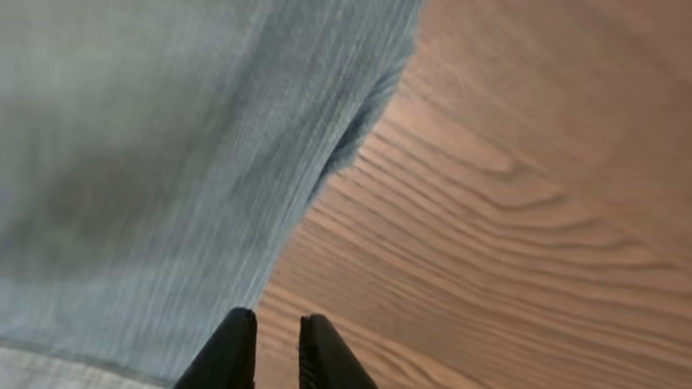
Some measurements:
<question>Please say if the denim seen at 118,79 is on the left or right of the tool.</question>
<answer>Left</answer>
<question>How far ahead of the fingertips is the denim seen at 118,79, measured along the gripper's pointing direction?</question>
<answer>Approx. 13.2 cm</answer>
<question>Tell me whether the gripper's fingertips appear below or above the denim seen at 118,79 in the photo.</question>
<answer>Below</answer>
